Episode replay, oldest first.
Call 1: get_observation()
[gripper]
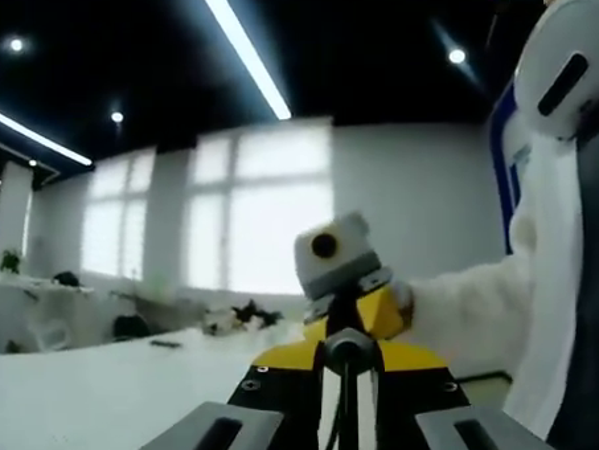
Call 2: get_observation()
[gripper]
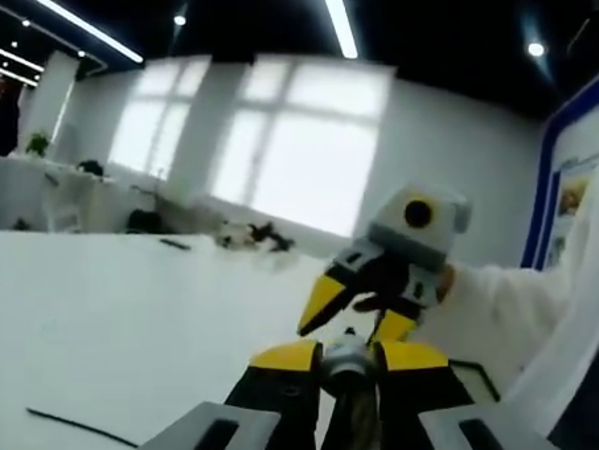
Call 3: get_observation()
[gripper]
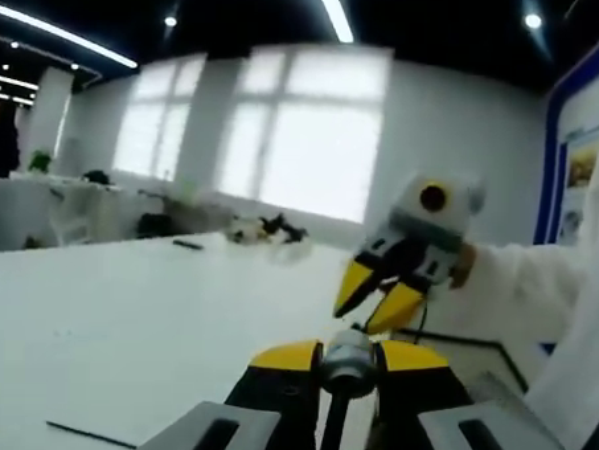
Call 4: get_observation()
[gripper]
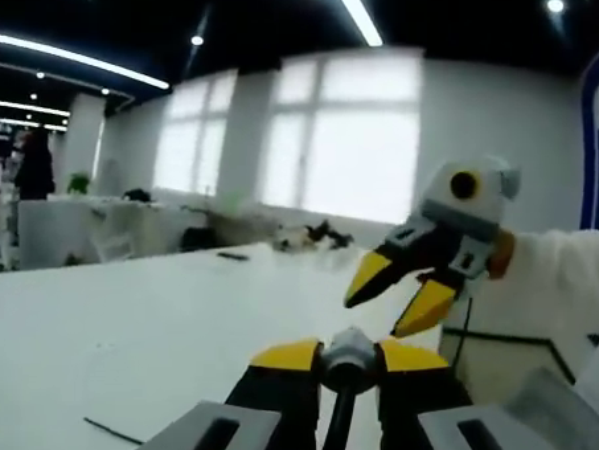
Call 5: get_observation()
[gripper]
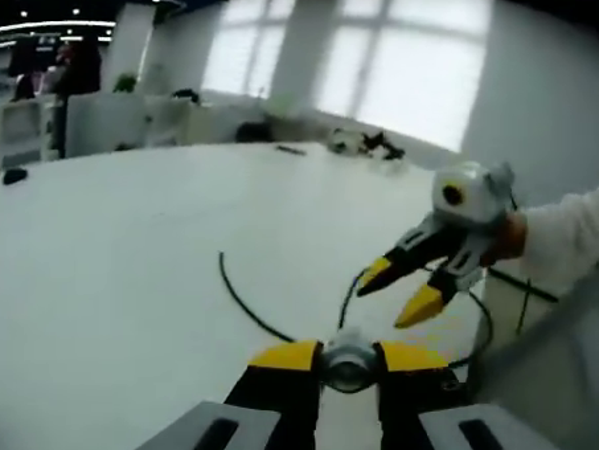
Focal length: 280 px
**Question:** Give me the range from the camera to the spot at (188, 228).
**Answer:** 0.52 m

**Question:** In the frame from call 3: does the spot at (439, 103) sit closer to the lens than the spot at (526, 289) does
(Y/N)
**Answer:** N

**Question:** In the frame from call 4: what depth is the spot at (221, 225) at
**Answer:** 2.72 m

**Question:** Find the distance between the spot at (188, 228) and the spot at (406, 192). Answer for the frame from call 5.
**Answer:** 0.90 m

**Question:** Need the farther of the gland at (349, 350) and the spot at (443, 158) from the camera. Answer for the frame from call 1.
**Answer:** the spot at (443, 158)

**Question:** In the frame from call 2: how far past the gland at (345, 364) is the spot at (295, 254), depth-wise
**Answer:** 1.97 m

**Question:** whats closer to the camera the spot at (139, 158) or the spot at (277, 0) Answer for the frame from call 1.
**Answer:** the spot at (277, 0)

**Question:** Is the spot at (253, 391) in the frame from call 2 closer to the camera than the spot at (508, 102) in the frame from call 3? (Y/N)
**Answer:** Y

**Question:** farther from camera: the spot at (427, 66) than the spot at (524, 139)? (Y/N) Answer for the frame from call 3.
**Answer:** Y

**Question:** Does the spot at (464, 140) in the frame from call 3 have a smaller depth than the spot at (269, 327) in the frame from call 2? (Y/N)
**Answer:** N

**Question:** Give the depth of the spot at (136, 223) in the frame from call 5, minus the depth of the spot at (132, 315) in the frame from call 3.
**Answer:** -0.10 m

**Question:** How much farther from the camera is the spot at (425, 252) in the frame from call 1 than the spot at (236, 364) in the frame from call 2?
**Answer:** 1.74 m

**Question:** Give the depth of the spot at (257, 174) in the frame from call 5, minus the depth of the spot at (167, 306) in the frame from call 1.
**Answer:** -1.41 m

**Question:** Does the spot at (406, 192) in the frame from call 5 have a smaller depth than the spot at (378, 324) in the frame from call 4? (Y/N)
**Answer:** N

